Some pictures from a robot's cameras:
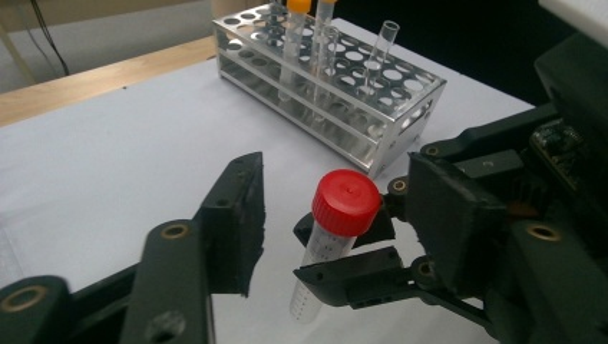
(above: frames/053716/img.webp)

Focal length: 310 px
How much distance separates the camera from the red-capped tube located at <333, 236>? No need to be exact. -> 108 mm
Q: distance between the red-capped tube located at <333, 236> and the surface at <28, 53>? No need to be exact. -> 1634 mm
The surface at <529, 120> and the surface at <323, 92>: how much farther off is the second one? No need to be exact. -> 180 mm
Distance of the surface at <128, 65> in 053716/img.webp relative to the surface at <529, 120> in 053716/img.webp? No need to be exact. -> 485 mm
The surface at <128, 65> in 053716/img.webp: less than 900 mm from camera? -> yes
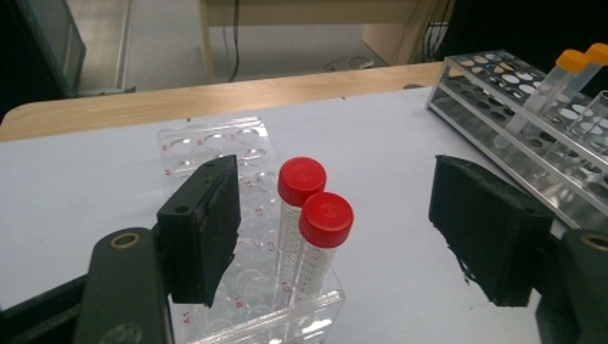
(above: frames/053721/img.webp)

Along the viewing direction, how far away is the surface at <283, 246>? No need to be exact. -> 165 mm
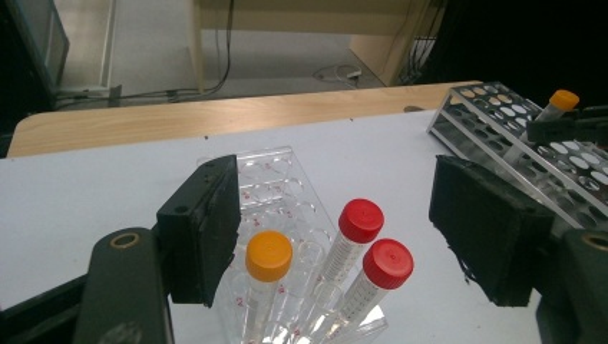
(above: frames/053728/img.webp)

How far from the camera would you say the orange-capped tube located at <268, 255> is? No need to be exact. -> 136 mm
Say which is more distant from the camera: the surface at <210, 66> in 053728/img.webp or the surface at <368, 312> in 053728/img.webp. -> the surface at <210, 66> in 053728/img.webp
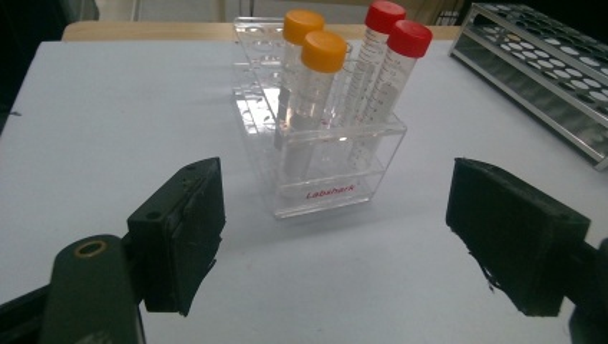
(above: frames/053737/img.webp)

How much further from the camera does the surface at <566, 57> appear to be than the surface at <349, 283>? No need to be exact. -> 130 mm
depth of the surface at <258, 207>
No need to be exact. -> 222 mm
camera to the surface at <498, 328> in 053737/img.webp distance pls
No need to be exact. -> 188 mm
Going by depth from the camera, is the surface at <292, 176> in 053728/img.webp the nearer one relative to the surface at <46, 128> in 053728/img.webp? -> yes
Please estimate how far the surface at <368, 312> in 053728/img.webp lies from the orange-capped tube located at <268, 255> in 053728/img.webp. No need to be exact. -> 80 mm
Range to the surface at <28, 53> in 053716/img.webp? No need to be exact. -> 1217 mm
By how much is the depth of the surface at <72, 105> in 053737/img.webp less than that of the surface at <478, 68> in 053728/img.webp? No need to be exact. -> 1080 mm
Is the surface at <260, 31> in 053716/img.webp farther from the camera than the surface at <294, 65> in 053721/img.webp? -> no
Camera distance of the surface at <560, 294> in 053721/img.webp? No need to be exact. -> 62 mm
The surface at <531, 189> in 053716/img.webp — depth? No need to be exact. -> 114 mm
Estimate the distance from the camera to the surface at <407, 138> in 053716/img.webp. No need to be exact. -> 316 mm
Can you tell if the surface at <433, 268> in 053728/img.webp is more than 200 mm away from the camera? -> yes
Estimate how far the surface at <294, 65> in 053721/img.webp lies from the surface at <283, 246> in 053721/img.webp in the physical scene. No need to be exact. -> 1896 mm
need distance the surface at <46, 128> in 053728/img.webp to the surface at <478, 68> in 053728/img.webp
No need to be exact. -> 1499 mm
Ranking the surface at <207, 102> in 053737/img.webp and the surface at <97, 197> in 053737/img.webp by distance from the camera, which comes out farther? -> the surface at <207, 102> in 053737/img.webp
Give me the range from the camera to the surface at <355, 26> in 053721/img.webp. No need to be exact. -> 2481 mm
